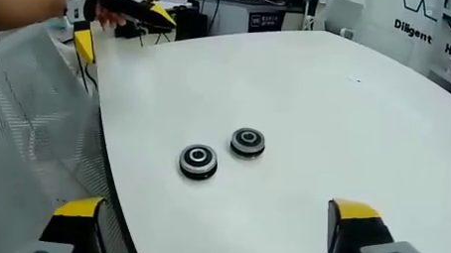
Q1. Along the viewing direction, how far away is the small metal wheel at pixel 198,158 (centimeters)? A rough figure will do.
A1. 23

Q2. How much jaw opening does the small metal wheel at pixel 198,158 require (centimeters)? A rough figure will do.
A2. 4

